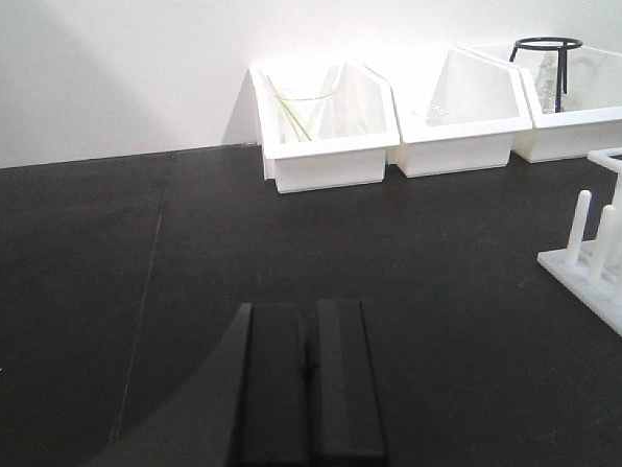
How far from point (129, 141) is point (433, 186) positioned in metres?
0.453

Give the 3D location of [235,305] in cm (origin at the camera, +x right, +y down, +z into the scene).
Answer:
(-6.2, 5.9, 42.0)

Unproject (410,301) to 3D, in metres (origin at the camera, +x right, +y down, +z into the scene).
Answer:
(0.080, 0.054, 0.414)

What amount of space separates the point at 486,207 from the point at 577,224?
0.137 m

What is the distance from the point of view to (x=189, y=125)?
30.01 inches

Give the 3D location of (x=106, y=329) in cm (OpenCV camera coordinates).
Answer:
(-16.0, 7.5, 40.3)

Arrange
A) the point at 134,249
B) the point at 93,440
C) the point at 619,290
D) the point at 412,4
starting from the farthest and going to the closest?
the point at 412,4, the point at 134,249, the point at 619,290, the point at 93,440

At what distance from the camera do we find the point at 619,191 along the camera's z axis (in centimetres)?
39.0

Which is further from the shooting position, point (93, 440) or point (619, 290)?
point (619, 290)

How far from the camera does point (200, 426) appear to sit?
0.073 m

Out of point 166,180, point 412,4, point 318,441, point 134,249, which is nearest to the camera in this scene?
point 318,441

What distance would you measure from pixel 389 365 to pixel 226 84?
70.7cm

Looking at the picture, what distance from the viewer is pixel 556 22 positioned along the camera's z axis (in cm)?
77.7

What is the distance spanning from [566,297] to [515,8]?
53.0 centimetres

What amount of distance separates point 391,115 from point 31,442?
0.461 m

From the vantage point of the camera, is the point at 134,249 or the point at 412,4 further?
the point at 412,4

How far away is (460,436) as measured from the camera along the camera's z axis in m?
0.302

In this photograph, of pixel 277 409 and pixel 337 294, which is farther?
pixel 337 294

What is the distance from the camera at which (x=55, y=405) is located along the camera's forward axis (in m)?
0.336

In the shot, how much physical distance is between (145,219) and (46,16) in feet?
1.087

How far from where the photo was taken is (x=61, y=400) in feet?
1.118

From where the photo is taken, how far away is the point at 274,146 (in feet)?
1.834

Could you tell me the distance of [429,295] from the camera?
1.376 ft
